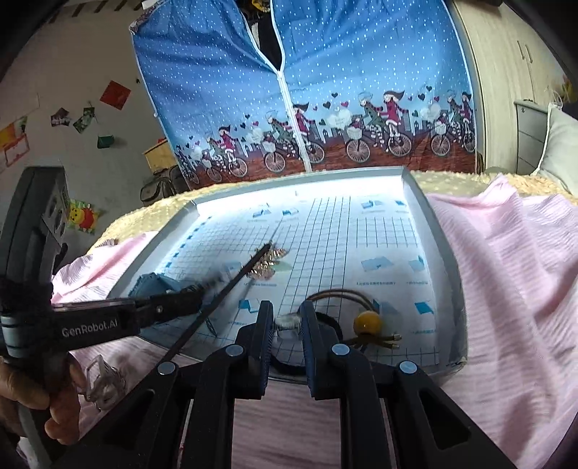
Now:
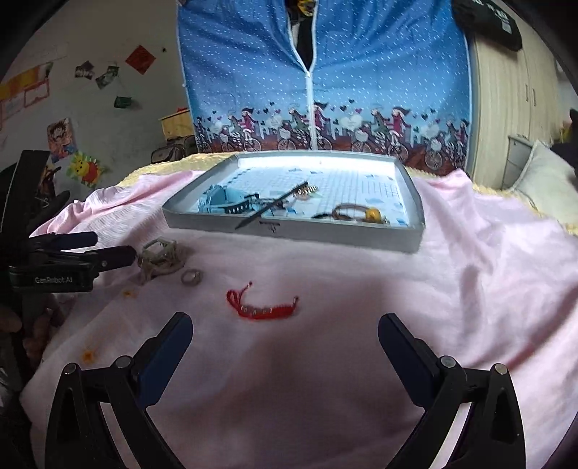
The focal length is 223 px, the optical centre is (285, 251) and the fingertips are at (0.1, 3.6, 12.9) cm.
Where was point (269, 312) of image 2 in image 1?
out of view
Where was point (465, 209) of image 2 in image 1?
[522, 256]
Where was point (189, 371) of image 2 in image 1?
out of view
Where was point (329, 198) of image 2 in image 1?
[303, 270]
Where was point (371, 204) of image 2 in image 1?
[371, 273]
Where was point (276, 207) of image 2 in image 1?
[218, 310]
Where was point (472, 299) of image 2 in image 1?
out of view
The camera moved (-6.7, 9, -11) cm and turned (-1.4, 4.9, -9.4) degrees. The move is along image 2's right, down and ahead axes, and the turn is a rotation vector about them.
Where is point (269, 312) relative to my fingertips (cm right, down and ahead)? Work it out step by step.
Same point in image 1: out of view, so can't triangulate
Depth ≈ 16.5 cm
Right of the camera = (x − centre x) × depth ÷ focal length = (269 − 285) × 16.5 ÷ 223 = -1.2 cm
Down from the camera = (y − centre y) × depth ÷ focal length = (312 − 251) × 16.5 ÷ 223 = 4.5 cm
Offset = (right, down, depth) − fingertips = (-1.2, 4.5, 16.5) − (0.1, 3.6, 12.9) = (-1.3, 0.9, 3.6) cm
Between the fingers? no
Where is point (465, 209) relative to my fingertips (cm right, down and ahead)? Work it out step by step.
Same point in image 1: (522, 256)
Lens distortion: too large to triangulate
Depth ≈ 21.8 cm
Right of the camera ≈ 23.7 cm
Down from the camera ≈ -5.6 cm
Offset = (right, down, depth) − fingertips = (23.7, -5.6, 21.8) − (0.1, 3.6, 12.9) = (23.6, -9.2, 8.9) cm
Between the fingers? no
